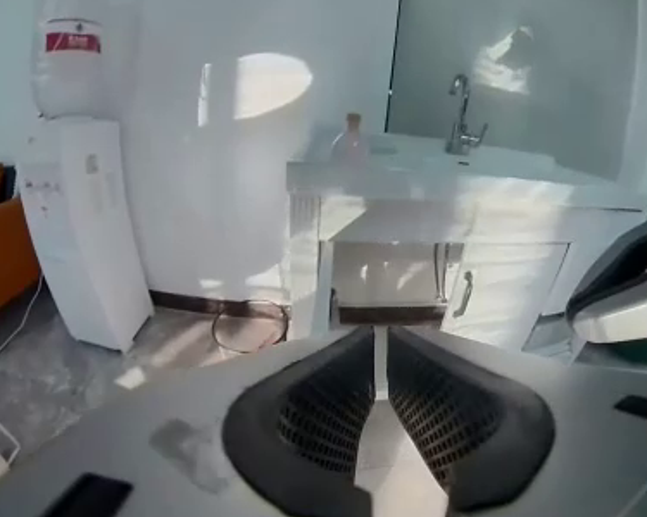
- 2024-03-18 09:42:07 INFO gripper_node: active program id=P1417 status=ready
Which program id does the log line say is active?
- P1417
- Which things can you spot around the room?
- I can see a water dispenser with a bottle on top, a sink counter with a tap, a clear bottle with a brownish stopper, a cabinet with a handle, a loop of dark cable or hose on the floor, and part of something orange at the left edge.
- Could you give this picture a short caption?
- A gripper's view of a sunlit white washroom counter beside a water dispenser.
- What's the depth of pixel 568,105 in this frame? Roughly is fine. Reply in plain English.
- Maybe 77 centimetres.
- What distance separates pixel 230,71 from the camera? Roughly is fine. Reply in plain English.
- Pixel 230,71 sits about 72 centimetres away.
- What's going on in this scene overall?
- A gripper with two dark, perforated fingers points toward a white sink cabinet with an open section underneath. A water dispenser with a large bottle on top stands to the left, and patches of sunlight fall across the wall and counter.
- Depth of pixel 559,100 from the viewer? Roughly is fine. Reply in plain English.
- Close to 76 centimetres.
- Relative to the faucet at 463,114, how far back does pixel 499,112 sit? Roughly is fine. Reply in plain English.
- 14 centimetres behind.
